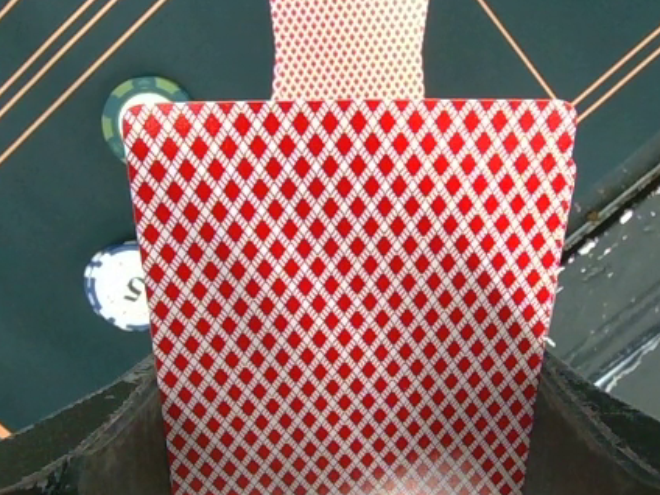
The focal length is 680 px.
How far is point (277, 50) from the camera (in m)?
0.29
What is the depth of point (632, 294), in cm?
33.7
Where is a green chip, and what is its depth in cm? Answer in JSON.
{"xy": [137, 89], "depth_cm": 28.4}
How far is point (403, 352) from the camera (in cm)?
10.8
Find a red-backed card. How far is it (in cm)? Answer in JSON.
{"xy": [352, 221], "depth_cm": 9.9}
